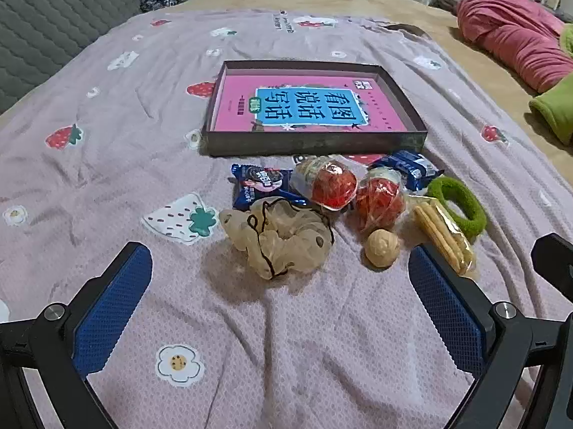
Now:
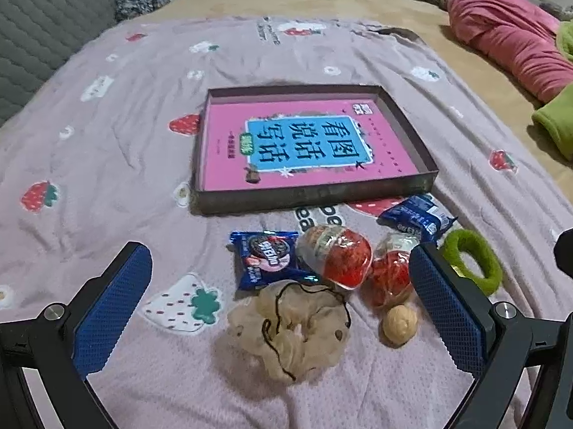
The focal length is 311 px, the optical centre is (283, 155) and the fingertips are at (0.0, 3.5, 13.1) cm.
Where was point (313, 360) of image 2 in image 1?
[293, 256]
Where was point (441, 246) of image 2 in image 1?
[425, 190]
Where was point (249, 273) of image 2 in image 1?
[245, 192]
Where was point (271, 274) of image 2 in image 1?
[264, 193]
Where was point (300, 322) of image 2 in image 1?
[285, 233]
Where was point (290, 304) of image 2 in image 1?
[277, 216]
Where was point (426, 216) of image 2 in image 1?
[413, 164]
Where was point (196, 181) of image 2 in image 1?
[207, 127]
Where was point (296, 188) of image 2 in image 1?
[295, 136]
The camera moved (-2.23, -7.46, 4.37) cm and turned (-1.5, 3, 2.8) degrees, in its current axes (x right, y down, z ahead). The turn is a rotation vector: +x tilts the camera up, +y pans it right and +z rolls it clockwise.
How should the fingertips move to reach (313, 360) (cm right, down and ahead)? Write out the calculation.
Match in image 1: (293, 256)
Lens distortion: too large to triangulate
Depth ≈ 18.5 cm
Right of the camera ≈ 2.2 cm
Down from the camera ≈ 14.6 cm
Offset = (right, down, depth) - fingertips = (2.2, 14.6, 18.5) - (0.0, 3.5, 13.1) = (2.2, 11.1, 5.4) cm
Would the fingertips close on that exact spot? no
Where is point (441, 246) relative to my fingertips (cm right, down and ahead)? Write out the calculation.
Match in image 1: (425, 190)
Lens distortion: too large to triangulate
Depth ≈ 29.4 cm
Right of the camera ≈ 17.1 cm
Down from the camera ≈ 9.8 cm
Offset = (right, down, depth) - fingertips = (17.1, 9.8, 29.4) - (0.0, 3.5, 13.1) = (17.1, 6.3, 16.3) cm
Would the fingertips close on that exact spot? no
